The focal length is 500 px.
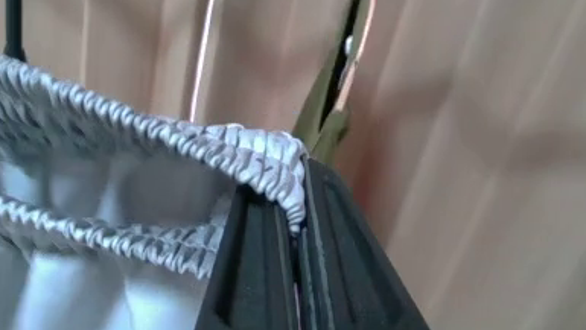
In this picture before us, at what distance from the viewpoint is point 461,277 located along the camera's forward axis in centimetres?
80.9

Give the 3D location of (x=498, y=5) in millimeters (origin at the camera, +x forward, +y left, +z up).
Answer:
(639, -251, 196)

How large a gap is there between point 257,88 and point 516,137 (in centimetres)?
36.7

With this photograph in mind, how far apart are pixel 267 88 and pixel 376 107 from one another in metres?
0.160

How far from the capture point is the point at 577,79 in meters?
0.657

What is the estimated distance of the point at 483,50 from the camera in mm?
664

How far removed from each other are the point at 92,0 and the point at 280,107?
31.1 centimetres

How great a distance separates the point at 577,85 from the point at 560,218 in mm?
198

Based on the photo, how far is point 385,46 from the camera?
68.0 cm

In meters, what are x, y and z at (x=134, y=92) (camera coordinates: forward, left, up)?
(0.781, 0.254, 0.117)

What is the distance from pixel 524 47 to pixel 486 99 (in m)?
0.077

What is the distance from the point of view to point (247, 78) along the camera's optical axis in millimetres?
733

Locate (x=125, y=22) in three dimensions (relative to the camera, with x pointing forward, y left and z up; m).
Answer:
(0.726, 0.249, 0.212)

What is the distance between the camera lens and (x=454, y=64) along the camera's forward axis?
678 mm

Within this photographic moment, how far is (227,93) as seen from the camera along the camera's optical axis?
749 mm

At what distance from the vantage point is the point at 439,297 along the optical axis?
0.832m

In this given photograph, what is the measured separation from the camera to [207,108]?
76.2 centimetres

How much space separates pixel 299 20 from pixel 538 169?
1.286ft
